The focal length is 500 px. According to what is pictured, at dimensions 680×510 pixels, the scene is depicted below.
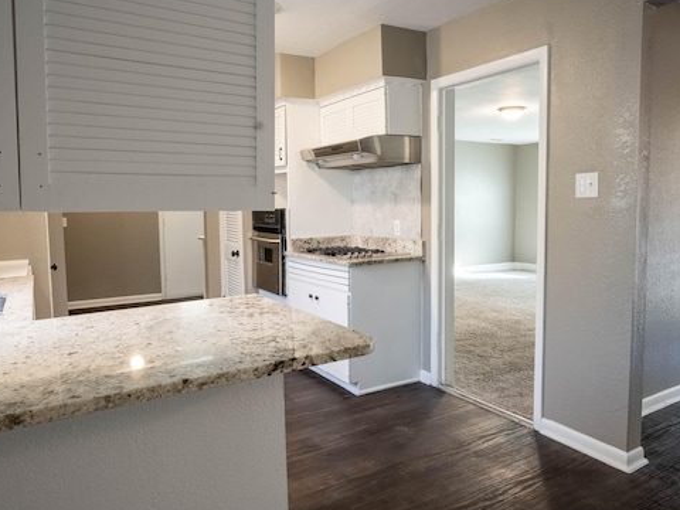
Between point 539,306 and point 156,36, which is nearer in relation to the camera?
point 156,36

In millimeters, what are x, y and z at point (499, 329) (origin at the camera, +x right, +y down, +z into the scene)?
(1560, 724, 4930)

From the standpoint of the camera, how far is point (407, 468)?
7.95ft

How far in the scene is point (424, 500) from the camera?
85.3 inches

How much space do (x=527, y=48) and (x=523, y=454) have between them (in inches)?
82.9

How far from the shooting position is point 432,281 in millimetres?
3460

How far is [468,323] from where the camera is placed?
519 centimetres

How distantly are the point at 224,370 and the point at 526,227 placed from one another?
29.2 feet

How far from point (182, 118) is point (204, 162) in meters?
0.11

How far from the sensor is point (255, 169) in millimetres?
1238

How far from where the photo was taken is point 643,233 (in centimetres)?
227

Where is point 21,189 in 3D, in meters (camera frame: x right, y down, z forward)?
(-0.65, -0.13, 1.02)

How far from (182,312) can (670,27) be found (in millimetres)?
3048

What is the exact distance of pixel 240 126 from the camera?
3.96 feet

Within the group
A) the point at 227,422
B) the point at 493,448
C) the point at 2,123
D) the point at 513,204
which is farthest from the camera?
the point at 513,204

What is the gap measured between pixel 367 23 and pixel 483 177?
6143mm

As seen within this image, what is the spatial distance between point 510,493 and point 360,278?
5.00ft

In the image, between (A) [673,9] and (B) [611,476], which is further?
(A) [673,9]

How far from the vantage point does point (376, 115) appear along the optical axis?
3.35 metres

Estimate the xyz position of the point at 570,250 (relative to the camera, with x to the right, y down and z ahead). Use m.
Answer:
(1.17, -0.03, 2.55)

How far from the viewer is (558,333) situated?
8.67 ft

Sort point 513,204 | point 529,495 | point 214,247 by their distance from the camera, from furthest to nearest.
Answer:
point 513,204, point 214,247, point 529,495

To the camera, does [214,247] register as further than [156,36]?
Yes
